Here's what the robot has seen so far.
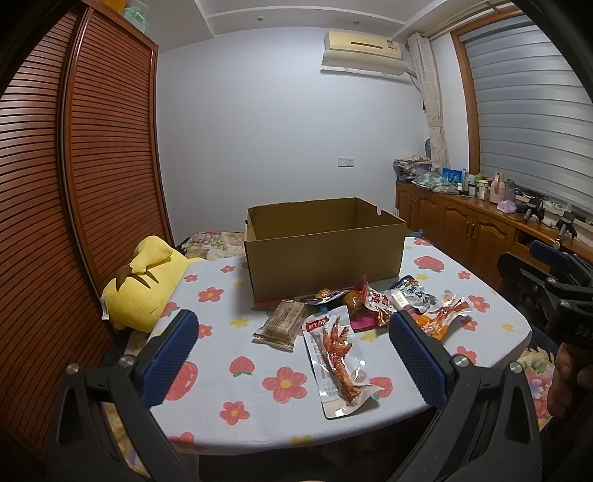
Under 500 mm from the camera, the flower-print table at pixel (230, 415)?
Yes

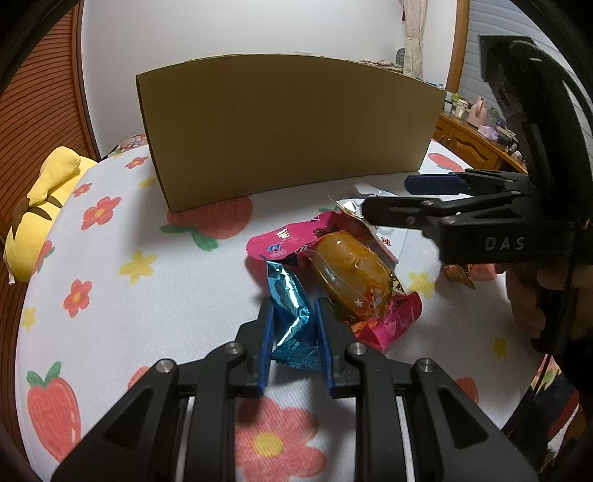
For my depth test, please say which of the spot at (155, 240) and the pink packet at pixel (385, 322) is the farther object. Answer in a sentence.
The spot at (155, 240) lies farther out.

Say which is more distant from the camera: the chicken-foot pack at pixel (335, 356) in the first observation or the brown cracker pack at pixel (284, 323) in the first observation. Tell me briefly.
The brown cracker pack, I'd say.

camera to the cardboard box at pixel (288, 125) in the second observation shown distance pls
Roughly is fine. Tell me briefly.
Roughly 159 mm.

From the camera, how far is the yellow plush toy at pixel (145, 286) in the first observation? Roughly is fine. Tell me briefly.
Close to 568 mm.

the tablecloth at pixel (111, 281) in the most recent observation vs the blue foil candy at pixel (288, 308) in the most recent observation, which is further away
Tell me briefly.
the tablecloth

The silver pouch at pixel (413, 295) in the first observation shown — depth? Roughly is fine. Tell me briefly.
361 mm or so.

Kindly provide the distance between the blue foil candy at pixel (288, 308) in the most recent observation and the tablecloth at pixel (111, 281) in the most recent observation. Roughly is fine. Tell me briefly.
Just about 134 mm.

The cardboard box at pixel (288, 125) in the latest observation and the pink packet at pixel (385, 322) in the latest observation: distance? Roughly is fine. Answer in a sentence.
I'd say 151 mm.

